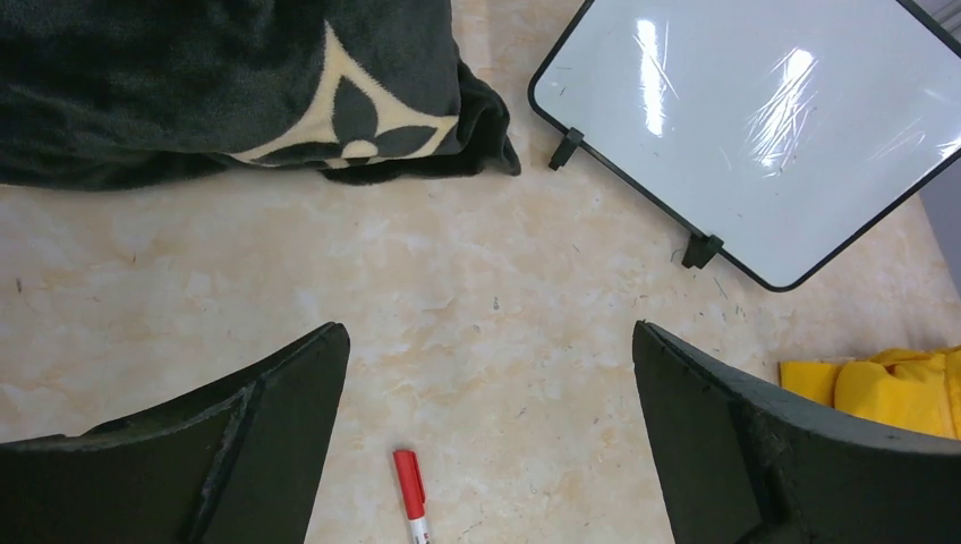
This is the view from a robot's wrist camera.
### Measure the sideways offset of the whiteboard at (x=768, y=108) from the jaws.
Seen from the wrist camera, the whiteboard is offset from the fingertips by 21.8 centimeters right.

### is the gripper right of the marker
yes

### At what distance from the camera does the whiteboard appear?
The whiteboard appears at a camera distance of 37.8 centimeters.

